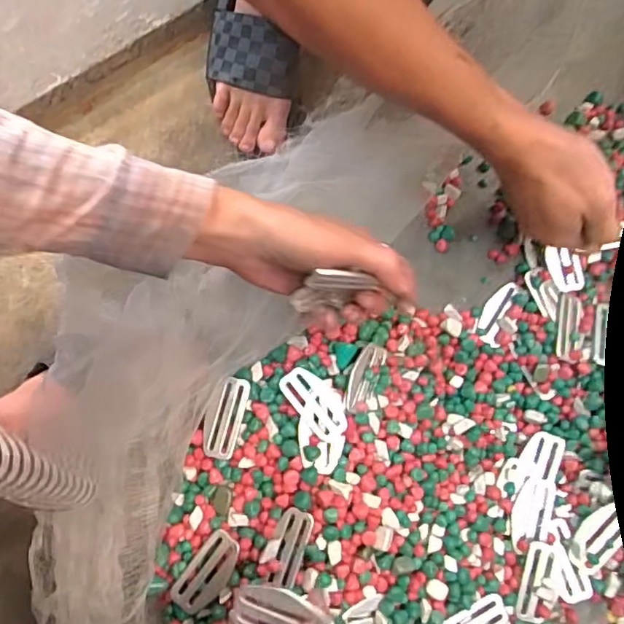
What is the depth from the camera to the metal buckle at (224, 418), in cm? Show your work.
Edge pixels: (233, 377), (213, 458)
Real size across the line of sight: about 6.3 cm
Size in pixels = sqrt((233 - 213)^2 + (458 - 377)^2) = 83 px
Focal length: about 560 px
Depth = focal length * real size / size in pixels = 560 * 6.3 / 83 = 42.5 cm
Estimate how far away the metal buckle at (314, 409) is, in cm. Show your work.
Edge pixels: (290, 371), (342, 434)
Real size across the line of sight: about 6.1 cm
Size in pixels = sqrt((342 - 290)^2 + (434 - 371)^2) = 82 px
Depth = focal length * real size / size in pixels = 560 * 6.1 / 82 = 41.7 cm
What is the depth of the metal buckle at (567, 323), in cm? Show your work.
Edge pixels: (569, 293), (567, 361)
Real size across the line of sight: about 5.7 cm
Size in pixels = sqrt((569 - 567)^2 + (361 - 293)^2) = 68 px
Depth = focal length * real size / size in pixels = 560 * 5.7 / 68 = 46.9 cm
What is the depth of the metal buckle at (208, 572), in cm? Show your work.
Edge pixels: (234, 539), (180, 608)
Real size across the line of sight: about 6.2 cm
Size in pixels = sqrt((234 - 180)^2 + (608 - 539)^2) = 88 px
Depth = focal length * real size / size in pixels = 560 * 6.2 / 88 = 39.5 cm
